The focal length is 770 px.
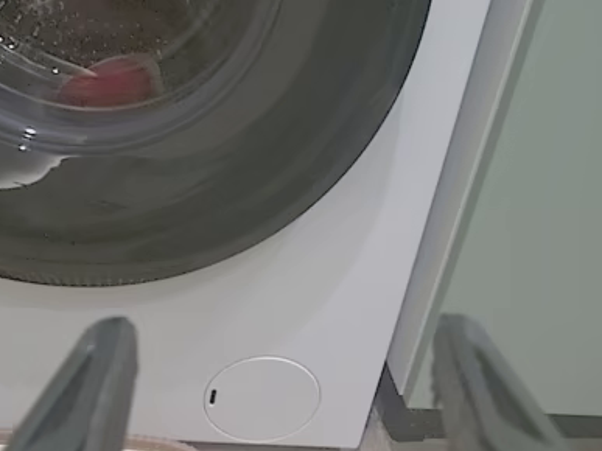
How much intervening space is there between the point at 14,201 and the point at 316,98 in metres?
0.24

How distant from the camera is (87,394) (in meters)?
0.09

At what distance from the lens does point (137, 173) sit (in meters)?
0.57

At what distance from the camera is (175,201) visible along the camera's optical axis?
57.9 cm

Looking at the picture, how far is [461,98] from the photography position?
2.060 feet

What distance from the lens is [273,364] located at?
72.7 cm

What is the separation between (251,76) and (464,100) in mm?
182

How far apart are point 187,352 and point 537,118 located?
1.221 ft

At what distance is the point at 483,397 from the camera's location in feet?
0.28

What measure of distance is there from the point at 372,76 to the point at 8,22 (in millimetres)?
269

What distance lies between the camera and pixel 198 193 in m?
0.58

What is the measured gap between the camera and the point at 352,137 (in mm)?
565

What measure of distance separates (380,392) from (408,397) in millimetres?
106

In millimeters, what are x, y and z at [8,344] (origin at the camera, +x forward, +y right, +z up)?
(683, -262, -107)

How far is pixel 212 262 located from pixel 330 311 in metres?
0.14

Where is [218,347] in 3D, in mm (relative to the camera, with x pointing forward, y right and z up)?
(709, -77, -114)

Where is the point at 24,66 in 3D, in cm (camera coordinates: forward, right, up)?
(57.9, -20.8, 12.0)

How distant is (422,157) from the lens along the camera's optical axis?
0.63m
